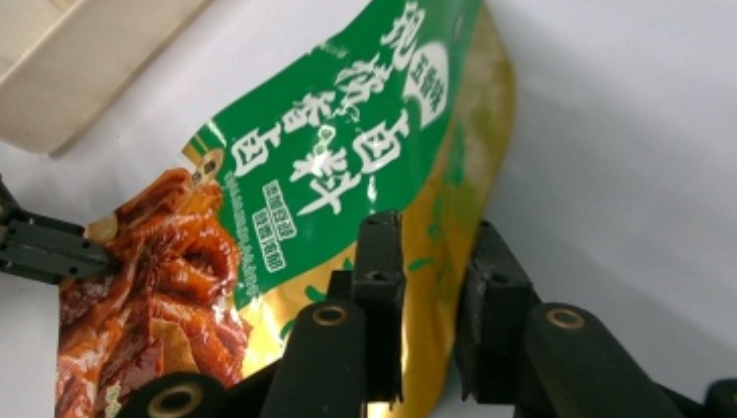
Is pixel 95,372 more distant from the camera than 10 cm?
Yes.

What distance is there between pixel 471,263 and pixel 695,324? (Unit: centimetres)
Approximately 6.7 cm.

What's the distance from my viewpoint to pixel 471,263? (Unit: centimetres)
Approximately 8.3 cm.

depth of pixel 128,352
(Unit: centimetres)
Approximately 17.0 cm.

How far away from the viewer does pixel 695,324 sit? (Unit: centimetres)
Approximately 10.5 cm.

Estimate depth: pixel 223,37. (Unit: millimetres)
Approximately 270 mm.

